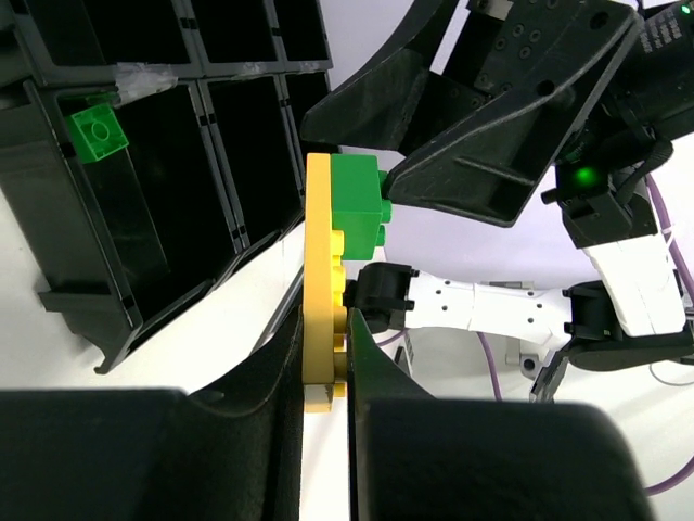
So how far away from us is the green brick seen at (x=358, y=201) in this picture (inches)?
Approx. 6.3 inches.
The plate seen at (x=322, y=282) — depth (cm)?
Approx. 13.8 centimeters.
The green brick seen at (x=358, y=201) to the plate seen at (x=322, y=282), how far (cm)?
Approx. 3.9 centimeters.
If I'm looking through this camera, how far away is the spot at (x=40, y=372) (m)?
Approx. 0.276 meters.
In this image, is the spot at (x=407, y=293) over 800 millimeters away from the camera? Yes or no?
No.
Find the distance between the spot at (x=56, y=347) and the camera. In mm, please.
Approx. 286 millimeters.
